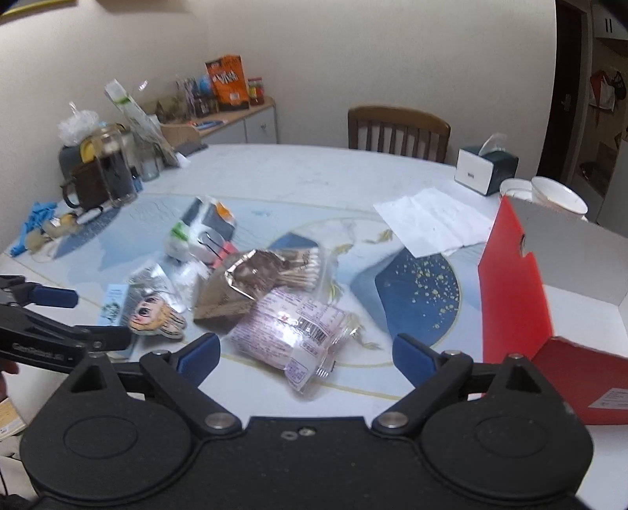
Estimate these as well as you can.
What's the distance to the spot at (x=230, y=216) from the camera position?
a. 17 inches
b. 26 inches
a

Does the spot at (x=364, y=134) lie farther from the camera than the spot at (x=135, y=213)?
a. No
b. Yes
b

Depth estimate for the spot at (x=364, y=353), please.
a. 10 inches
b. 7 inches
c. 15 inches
a

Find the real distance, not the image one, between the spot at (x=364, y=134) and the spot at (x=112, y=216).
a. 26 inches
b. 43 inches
b

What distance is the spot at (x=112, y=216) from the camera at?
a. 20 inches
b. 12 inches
a

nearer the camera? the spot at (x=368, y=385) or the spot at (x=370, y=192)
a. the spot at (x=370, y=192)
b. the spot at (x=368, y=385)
b

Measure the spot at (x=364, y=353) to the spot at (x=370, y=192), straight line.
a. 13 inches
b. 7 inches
a

